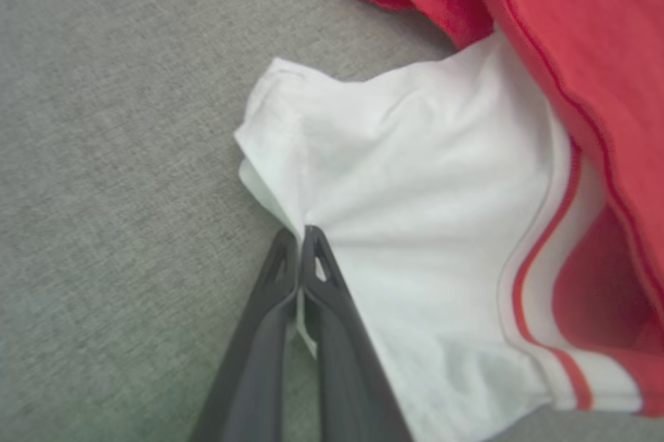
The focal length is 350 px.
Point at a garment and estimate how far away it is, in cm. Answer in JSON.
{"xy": [418, 159], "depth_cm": 10.7}
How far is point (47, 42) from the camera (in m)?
0.118
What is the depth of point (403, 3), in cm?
14.0
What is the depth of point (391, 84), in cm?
11.9
